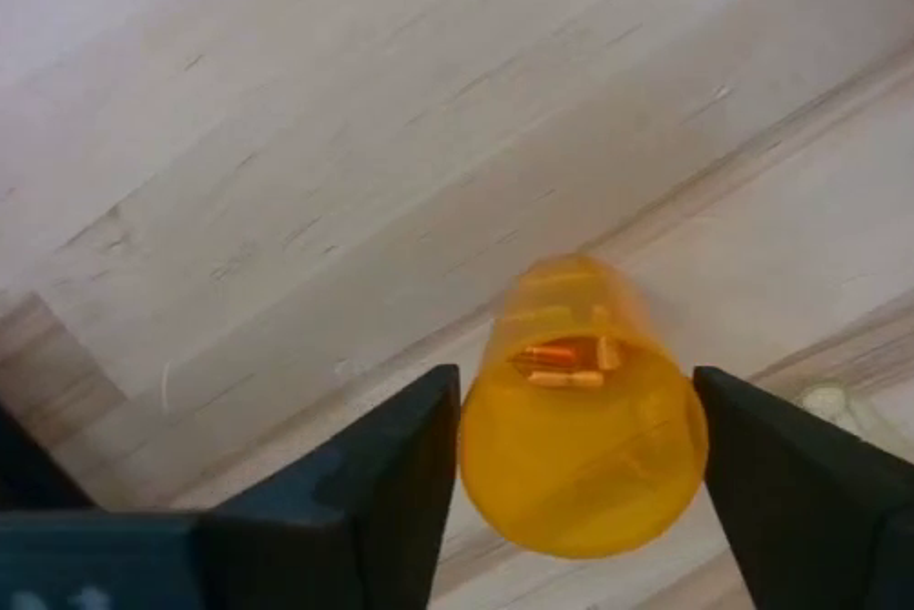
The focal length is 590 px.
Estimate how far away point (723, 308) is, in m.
0.16
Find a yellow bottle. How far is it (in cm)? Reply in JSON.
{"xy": [585, 434], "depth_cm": 11.1}
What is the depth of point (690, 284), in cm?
15.5
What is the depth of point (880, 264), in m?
0.15
